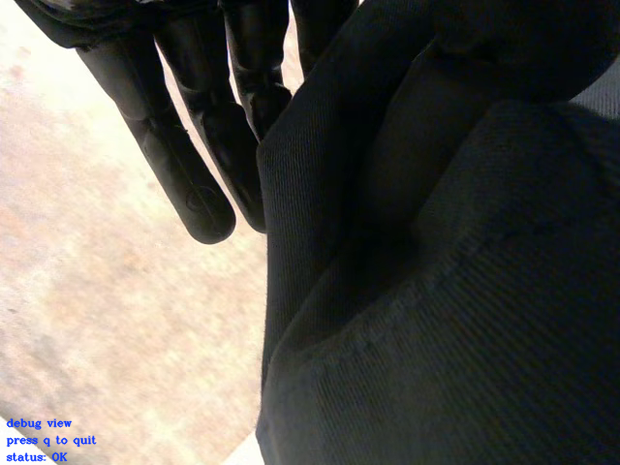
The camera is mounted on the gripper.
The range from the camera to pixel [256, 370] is seventy-five centimetres.
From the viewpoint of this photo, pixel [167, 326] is seventy-one centimetres away.
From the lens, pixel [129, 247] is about sixty-nine centimetres away.
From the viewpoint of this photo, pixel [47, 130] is sixty-six centimetres away.
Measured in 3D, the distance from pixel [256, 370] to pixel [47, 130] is fifty-eight centimetres.
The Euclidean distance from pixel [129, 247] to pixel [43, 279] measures fifteen centimetres.
